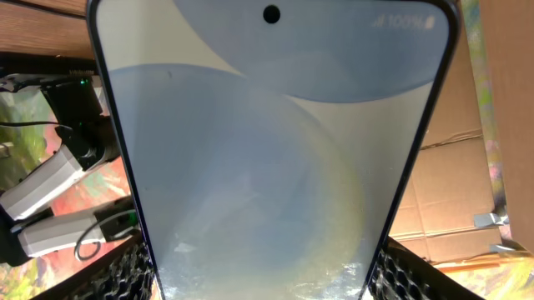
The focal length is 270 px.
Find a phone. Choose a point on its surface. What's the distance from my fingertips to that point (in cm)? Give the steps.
Where the fingertips would meet: pixel (264, 246), depth ≈ 9.5 cm
Phone: pixel (271, 94), depth ≈ 6.3 cm
Ahead = object depth - fingertip depth = 6.3 - 9.5 = -3.2 cm
Right of the fingertips ≈ 0.2 cm
Down from the fingertips ≈ -4.7 cm
Total distance = sqrt(ahead^2 + right^2 + down^2) = sqrt((-3.2)^2 + 0.2^2 + (-4.7)^2) = 5.7 cm
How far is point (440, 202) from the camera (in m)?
0.883
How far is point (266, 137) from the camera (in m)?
0.067
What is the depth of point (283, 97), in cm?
6.3
